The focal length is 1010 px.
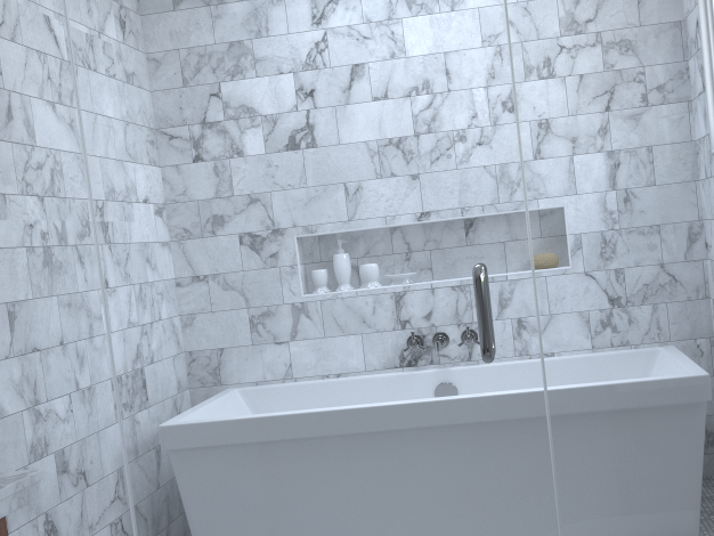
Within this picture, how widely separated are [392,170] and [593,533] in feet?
8.34

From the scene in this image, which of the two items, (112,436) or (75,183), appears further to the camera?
(75,183)

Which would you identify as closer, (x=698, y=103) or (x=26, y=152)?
(x=26, y=152)

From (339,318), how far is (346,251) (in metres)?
0.47

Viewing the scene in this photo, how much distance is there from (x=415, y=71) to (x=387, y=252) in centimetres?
121

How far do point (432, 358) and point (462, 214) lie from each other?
35.9 inches

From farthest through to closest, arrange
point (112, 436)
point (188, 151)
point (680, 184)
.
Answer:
point (188, 151), point (680, 184), point (112, 436)

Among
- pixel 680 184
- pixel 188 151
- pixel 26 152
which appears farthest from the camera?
pixel 188 151

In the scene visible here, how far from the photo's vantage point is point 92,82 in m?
6.25

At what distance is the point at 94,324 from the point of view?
5.49m

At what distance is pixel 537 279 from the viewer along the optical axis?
5.91 metres

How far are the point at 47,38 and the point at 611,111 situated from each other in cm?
342

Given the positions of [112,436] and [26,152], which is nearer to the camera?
[112,436]

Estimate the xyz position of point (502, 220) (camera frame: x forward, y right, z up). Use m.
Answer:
(6.15, 0.89, 0.29)

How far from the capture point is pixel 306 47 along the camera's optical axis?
6608 mm

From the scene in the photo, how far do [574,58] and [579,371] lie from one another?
204 centimetres

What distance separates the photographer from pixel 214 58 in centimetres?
669

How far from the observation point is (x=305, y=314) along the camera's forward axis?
5998 millimetres

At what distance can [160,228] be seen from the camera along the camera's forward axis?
248 inches

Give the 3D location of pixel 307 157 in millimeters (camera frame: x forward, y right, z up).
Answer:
(6343, -305, 681)

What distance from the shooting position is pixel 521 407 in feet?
16.2

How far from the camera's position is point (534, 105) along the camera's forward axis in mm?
6307

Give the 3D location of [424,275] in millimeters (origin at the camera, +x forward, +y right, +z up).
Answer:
(6072, 409, -45)
